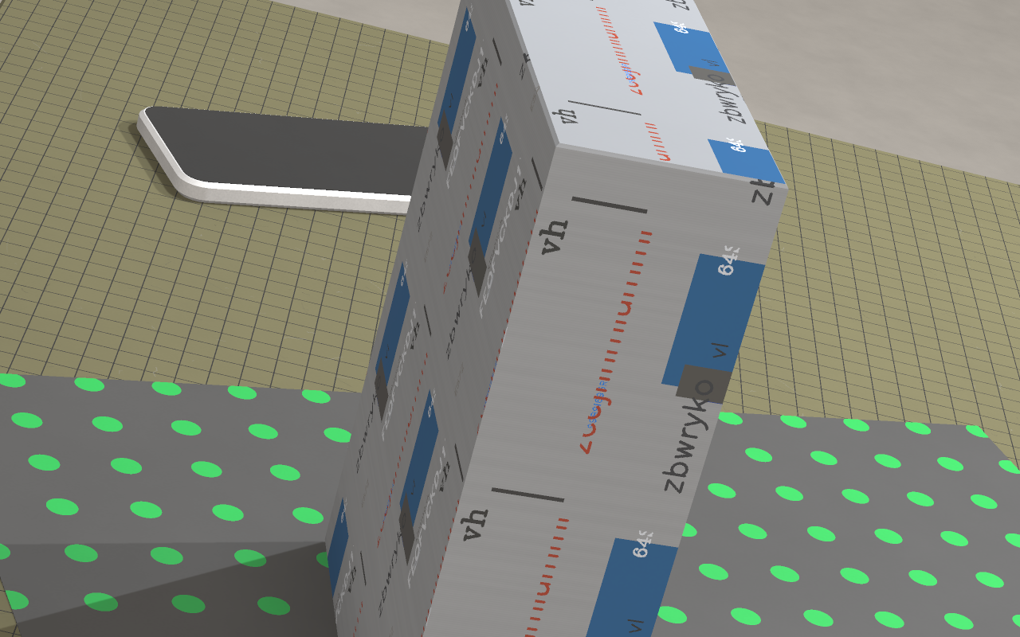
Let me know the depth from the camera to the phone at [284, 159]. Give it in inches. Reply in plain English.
Around 44.6 inches.
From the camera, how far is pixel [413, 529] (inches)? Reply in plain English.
Roughly 30.3 inches from the viewpoint.
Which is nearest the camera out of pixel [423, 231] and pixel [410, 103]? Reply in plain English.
The closer one is pixel [423, 231].
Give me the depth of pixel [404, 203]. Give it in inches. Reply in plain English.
44.5 inches.
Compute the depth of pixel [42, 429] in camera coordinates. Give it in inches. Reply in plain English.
Maybe 36.1 inches.
